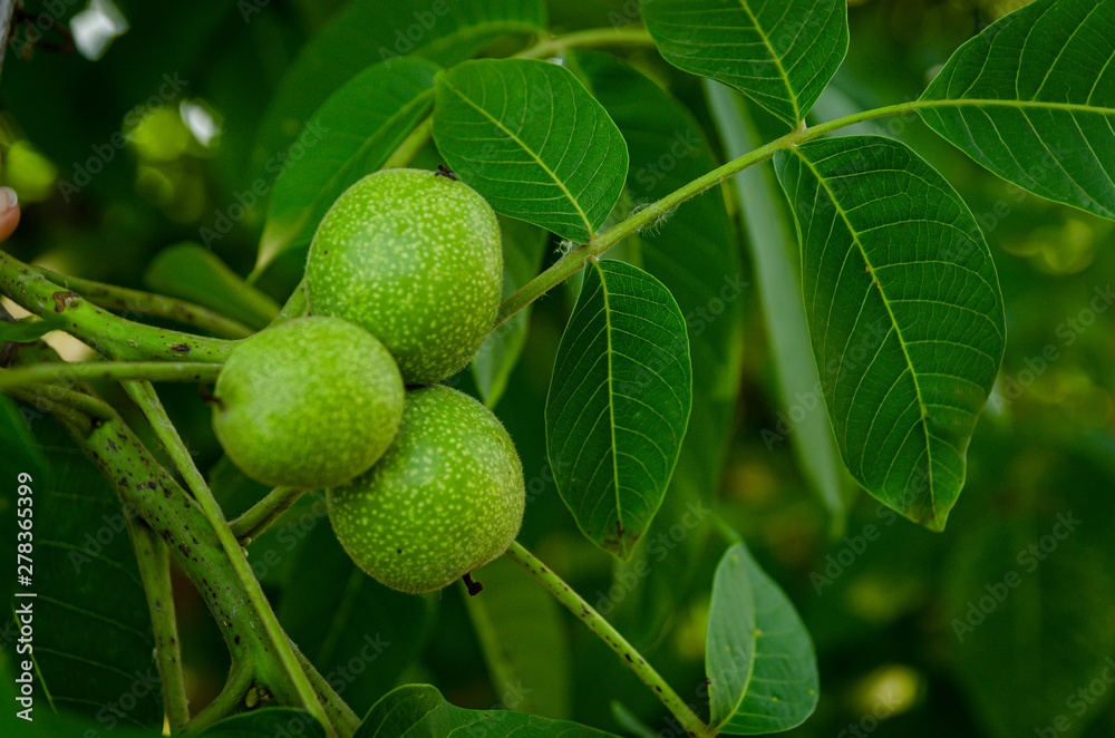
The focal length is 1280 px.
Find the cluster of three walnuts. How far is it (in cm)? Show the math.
Pixel: (384, 384)
Opposite edges: (384, 173), (394, 588)
Apparent size = √((394 - 384)² + (588 - 173)²) = 415 px
True size ≈ 9.0 cm
Distance = focal length × true size / apparent size = 1280 × 9.0 / 415 = 27.8 cm
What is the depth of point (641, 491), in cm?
31.7
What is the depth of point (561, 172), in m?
0.302
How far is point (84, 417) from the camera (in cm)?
30.1
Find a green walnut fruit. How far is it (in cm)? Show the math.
Pixel: (410, 268)
Opposite edges: (355, 185), (468, 359)
Apparent size = √((468 - 355)² + (359 - 185)²) = 207 px
True size ≈ 4.6 cm
Distance = focal length × true size / apparent size = 1280 × 4.6 / 207 = 28.4 cm
